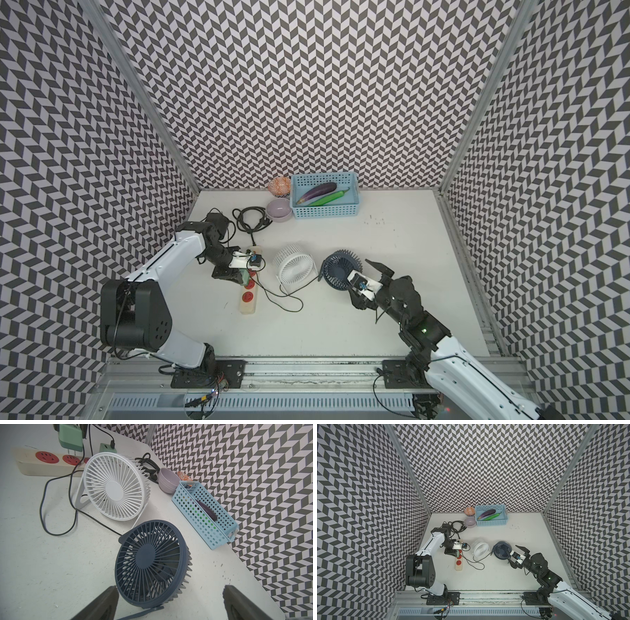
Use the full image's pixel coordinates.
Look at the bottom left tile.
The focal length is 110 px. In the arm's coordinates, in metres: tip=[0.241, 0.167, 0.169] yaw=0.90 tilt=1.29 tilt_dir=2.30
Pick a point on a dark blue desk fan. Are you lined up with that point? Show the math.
Dark blue desk fan: at (149, 554)
Going straight down, the gripper lands at: (122, 614)
Error right in the picture ≈ 0.001 m
Error up in the picture ≈ 0.058 m
Picture right, in the arm's axes = (cos(yaw), sin(yaw)) = (cos(0.90), sin(0.90)) = (0.622, 0.783)
Picture up, in the arm's axes = (-sin(yaw), cos(yaw)) = (-0.783, 0.622)
Move = error right · picture right + error up · picture up = 0.001 · (0.622, 0.783) + 0.058 · (-0.783, 0.622) = (-0.045, 0.037) m
Goal = tip + move = (0.241, 0.167) + (-0.045, 0.037) = (0.196, 0.204) m
Distance to move = √((-0.045)² + 0.037²) = 0.058 m
Lined up (within 0.02 m)? 0.058 ≥ 0.02, so no
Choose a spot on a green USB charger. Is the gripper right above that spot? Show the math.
Green USB charger: at (70, 436)
Going straight down, the gripper lands at: (122, 614)
Error right in the picture ≈ -0.218 m
Error up in the picture ≈ 0.279 m
Picture right, in the arm's axes = (cos(yaw), sin(yaw)) = (cos(0.90), sin(0.90)) = (0.622, 0.783)
Picture up, in the arm's axes = (-sin(yaw), cos(yaw)) = (-0.783, 0.622)
Move = error right · picture right + error up · picture up = -0.218 · (0.622, 0.783) + 0.279 · (-0.783, 0.622) = (-0.354, 0.003) m
Goal = tip + move = (0.241, 0.167) + (-0.354, 0.003) = (-0.113, 0.170) m
Distance to move = √((-0.354)² + 0.003²) = 0.354 m
Lined up (within 0.02 m)? 0.354 ≥ 0.02, so no
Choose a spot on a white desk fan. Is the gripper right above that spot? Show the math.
White desk fan: at (113, 486)
Going straight down, the gripper lands at: (122, 614)
Error right in the picture ≈ -0.092 m
Error up in the picture ≈ 0.180 m
Picture right, in the arm's axes = (cos(yaw), sin(yaw)) = (cos(0.90), sin(0.90)) = (0.622, 0.783)
Picture up, in the arm's axes = (-sin(yaw), cos(yaw)) = (-0.783, 0.622)
Move = error right · picture right + error up · picture up = -0.092 · (0.622, 0.783) + 0.180 · (-0.783, 0.622) = (-0.198, 0.040) m
Goal = tip + move = (0.241, 0.167) + (-0.198, 0.040) = (0.043, 0.207) m
Distance to move = √((-0.198)² + 0.040²) = 0.202 m
Lined up (within 0.02 m)? 0.202 ≥ 0.02, so no
